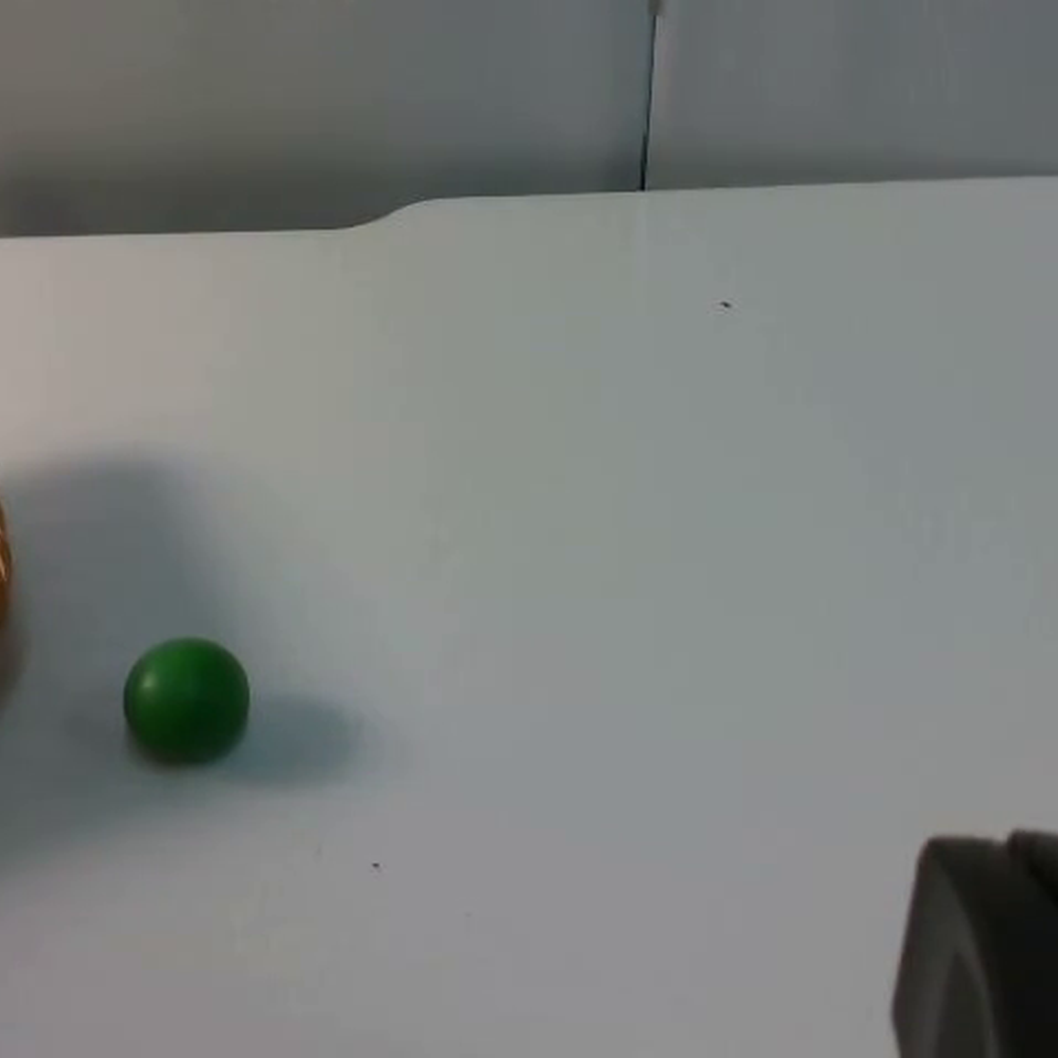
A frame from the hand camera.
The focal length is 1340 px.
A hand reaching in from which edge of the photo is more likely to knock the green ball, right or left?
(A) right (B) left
B
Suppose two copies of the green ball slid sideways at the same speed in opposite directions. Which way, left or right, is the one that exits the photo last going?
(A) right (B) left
A
